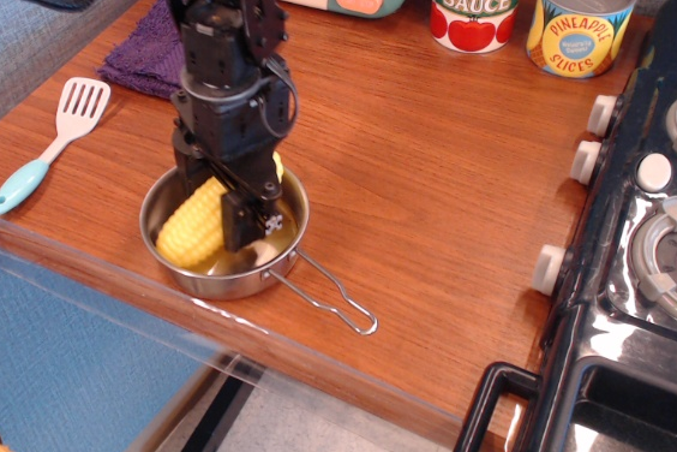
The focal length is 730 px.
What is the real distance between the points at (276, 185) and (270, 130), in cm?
3.6
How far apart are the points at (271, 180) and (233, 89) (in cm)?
5.3
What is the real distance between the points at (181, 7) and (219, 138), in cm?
6.9
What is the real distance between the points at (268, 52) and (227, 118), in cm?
4.0
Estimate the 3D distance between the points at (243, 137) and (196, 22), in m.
0.072
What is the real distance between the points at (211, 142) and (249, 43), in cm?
6.7
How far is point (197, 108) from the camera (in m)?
0.384
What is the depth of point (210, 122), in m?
0.376
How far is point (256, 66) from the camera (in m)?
0.358
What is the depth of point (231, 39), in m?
0.338
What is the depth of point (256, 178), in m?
0.381
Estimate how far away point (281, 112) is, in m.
0.395
